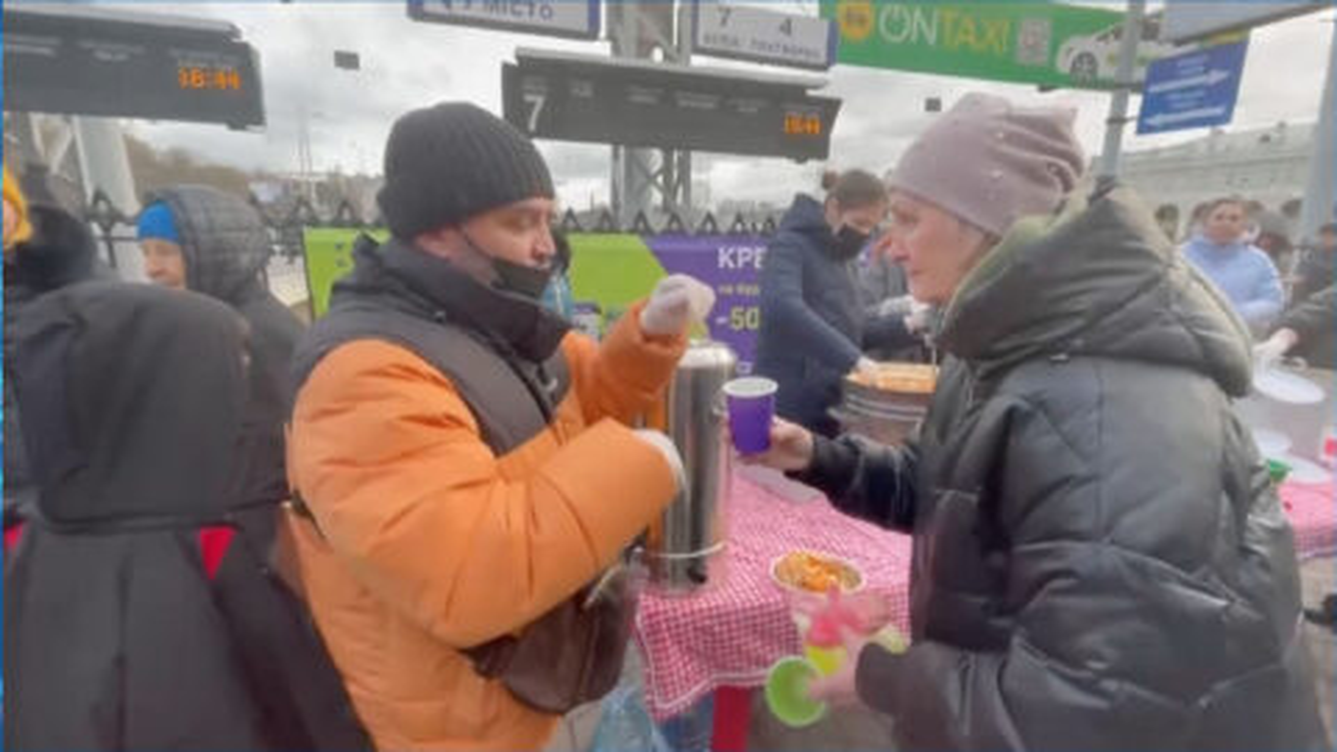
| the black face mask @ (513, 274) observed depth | 103.2 centimeters |
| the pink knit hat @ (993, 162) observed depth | 96.9 centimeters |
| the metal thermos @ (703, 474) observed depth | 124.7 centimeters |
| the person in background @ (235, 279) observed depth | 176.9 centimeters |
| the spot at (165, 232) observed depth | 177.7 centimeters |
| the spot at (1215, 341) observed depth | 79.4 centimeters |
